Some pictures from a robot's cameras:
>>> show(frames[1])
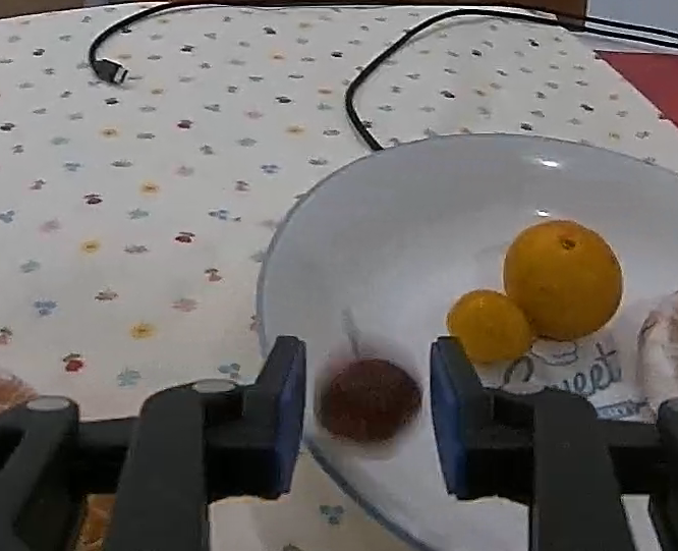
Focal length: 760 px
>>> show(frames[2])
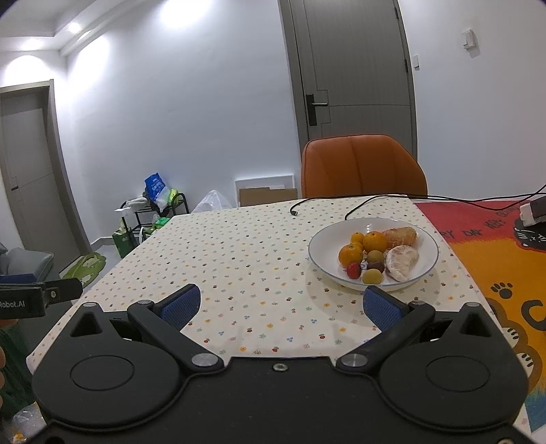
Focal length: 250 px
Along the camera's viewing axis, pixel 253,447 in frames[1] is 10.2 cm out.
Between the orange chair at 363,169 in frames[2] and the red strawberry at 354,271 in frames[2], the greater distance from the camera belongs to the orange chair.
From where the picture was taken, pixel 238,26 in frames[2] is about 147.6 cm away.
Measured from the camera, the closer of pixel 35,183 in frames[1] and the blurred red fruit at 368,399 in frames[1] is the blurred red fruit at 368,399 in frames[1].
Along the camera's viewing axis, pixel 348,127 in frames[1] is 37.0 cm out.
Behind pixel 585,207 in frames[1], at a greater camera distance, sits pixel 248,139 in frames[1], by 5.8 cm.
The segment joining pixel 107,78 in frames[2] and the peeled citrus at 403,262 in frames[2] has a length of 270.6 cm.
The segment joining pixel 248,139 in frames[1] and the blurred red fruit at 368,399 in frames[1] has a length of 23.7 cm.
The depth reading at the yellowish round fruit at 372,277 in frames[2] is 32.9 cm.
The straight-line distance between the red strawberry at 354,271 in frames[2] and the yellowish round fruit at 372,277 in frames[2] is 3.3 cm.
